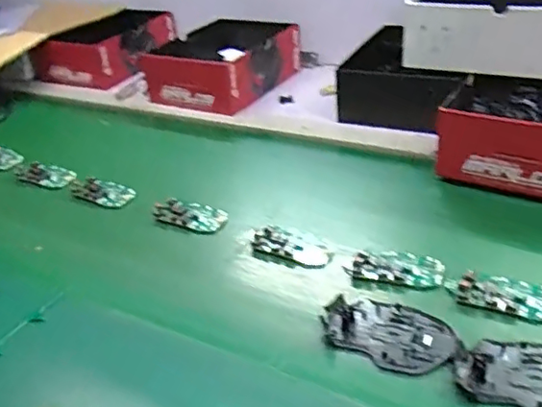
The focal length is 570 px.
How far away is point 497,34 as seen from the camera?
716mm

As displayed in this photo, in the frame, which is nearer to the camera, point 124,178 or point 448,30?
point 448,30

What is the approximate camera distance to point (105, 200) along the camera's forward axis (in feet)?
2.500

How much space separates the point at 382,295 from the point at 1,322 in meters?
0.382

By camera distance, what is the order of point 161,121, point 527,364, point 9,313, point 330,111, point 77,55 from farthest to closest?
point 77,55 → point 161,121 → point 330,111 → point 9,313 → point 527,364

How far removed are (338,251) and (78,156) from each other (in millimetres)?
590

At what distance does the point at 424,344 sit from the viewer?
49.6cm

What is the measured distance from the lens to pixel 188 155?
3.223ft

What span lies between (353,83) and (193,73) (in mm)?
273

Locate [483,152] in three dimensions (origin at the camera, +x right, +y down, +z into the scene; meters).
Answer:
(0.249, -0.060, 0.666)

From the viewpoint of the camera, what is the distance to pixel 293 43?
1.048m

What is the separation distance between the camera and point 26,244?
695mm

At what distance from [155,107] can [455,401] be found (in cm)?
76.5

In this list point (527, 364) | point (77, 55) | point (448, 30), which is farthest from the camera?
point (77, 55)

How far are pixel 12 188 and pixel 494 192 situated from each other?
2.206ft

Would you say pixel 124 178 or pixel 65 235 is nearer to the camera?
pixel 65 235

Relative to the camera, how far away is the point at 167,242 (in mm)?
674

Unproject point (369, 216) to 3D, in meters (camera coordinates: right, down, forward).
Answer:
(0.147, 0.019, 0.847)

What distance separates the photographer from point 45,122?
1030mm

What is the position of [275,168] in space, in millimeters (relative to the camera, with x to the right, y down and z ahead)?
(7, -57, 927)

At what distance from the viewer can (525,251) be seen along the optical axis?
66.9cm

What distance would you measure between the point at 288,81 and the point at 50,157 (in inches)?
17.80

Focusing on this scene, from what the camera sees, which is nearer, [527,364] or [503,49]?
[527,364]
